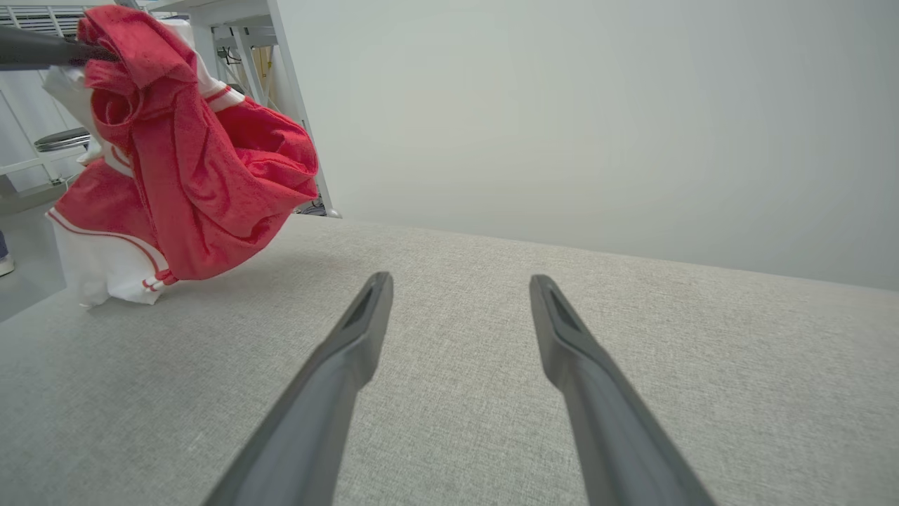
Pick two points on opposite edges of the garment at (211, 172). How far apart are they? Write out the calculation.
True size ≈ 16.7 cm
Endpoints: (103, 155), (316, 190)
Size in the image = √((316 − 103)² + (190 − 155)²) = 216 px
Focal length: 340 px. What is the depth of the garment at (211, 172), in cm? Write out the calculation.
Distance from the camera = focal length × true size ÷ size in the image = 340 × 16.7 ÷ 216 = 26.3 cm
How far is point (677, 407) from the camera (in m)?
0.201
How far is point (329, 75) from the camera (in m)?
0.667
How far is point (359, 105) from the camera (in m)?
0.671
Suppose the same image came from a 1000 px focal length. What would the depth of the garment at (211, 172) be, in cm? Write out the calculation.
Distance from the camera = focal length × true size ÷ size in the image = 1000 × 16.7 ÷ 216 = 77.3 cm
